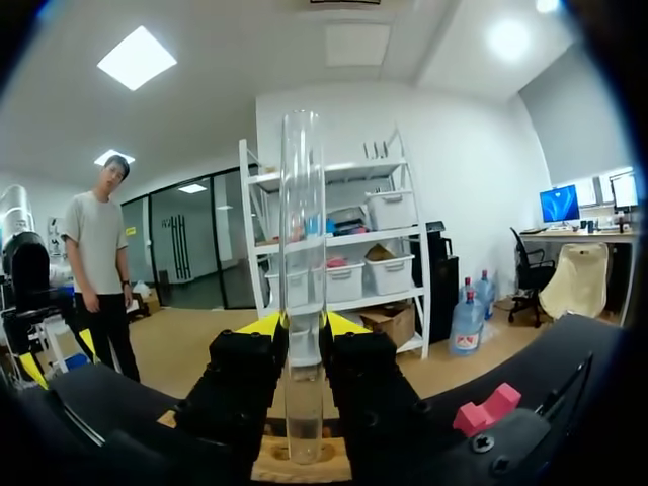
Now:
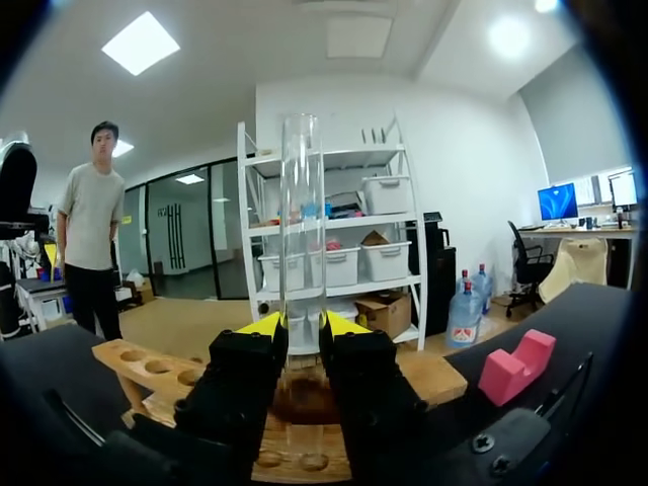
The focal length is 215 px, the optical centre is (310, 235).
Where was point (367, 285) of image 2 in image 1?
[371, 298]
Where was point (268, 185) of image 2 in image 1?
[272, 200]
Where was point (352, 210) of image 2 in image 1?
[356, 224]
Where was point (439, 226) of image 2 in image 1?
[442, 235]
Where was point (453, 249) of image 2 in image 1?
[455, 259]
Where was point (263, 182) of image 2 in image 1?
[267, 197]
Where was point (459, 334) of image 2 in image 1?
[461, 342]
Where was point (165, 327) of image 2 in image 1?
[174, 338]
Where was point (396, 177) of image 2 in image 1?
[399, 192]
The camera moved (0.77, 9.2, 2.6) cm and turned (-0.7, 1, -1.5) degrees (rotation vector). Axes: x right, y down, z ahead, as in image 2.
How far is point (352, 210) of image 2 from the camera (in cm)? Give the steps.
Match in image 1: (356, 224)
Lens distortion: small
With the camera's turn undone = (356, 224) rotated by (0.7, -1, 1.5) degrees = (352, 223)
Shift in y = 223 − 210 = 13 px
Pixels from centre = 223 − 235 = -12 px
Depth = (focal length × move down − pixels from centre × move ahead) ÷ shift = (215 × 9.2 − (-12) × 2.6) ÷ 13 = (1978 − (-31.2)) ÷ 13 = 2009.2 ÷ 13 = 154.6 cm
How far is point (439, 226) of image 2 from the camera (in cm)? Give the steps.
Match in image 1: (442, 235)
Lens distortion: too large to triangulate
Estimated depth ≈ 172.0 cm
